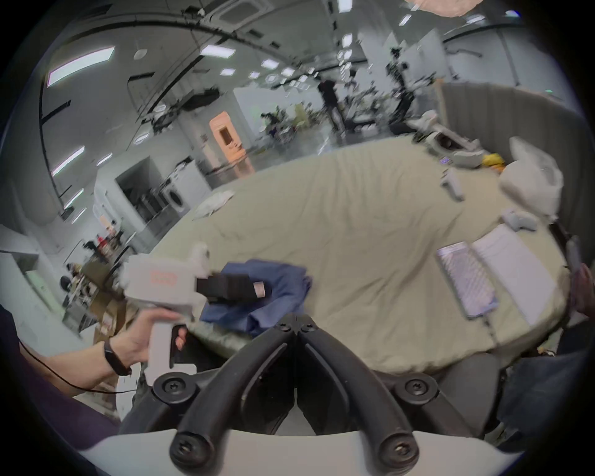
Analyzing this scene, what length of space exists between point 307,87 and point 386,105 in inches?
157.78

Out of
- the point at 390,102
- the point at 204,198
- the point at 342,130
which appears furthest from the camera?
the point at 342,130

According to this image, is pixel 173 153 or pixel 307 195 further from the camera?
pixel 173 153

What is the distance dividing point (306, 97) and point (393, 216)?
7.387 meters

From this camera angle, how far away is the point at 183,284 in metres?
0.205

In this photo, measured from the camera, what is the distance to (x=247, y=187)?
3.351ft

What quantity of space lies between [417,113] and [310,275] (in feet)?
15.726

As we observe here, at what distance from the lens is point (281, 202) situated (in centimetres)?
65.8

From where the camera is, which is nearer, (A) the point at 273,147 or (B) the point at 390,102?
(B) the point at 390,102

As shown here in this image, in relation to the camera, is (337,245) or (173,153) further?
(173,153)

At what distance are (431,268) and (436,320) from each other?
99 mm

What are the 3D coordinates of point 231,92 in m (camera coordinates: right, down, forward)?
(-2.671, -5.855, 5.119)

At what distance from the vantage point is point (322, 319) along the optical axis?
0.272 m

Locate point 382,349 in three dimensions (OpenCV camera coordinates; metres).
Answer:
(0.121, 0.159, 0.200)

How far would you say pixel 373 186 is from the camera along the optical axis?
1.706 feet

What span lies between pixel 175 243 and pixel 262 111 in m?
7.187

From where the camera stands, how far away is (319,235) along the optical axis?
1.434 ft

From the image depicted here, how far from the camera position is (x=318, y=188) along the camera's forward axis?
63.8 cm

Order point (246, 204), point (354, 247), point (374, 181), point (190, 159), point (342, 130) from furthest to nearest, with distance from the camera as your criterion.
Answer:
1. point (190, 159)
2. point (342, 130)
3. point (246, 204)
4. point (374, 181)
5. point (354, 247)

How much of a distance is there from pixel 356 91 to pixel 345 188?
3.718 meters

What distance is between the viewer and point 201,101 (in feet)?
16.088

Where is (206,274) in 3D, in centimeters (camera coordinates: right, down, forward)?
(-13.8, 5.5, 24.1)

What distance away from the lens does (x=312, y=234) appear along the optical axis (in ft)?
1.461
